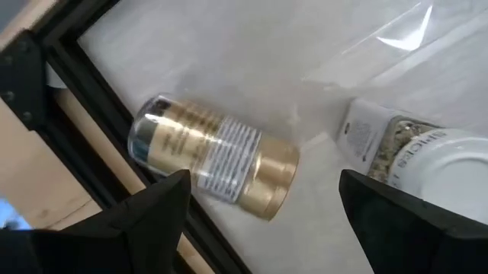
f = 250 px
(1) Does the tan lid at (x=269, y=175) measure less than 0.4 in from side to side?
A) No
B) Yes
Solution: A)
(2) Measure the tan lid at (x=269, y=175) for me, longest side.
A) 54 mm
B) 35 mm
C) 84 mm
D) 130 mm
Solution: A)
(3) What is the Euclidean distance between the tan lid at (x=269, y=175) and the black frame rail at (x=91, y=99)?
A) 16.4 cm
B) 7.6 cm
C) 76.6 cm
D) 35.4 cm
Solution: A)
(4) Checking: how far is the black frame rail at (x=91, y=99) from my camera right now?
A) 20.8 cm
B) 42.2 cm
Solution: A)
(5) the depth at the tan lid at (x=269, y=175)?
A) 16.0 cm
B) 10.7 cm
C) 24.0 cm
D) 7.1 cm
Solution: A)
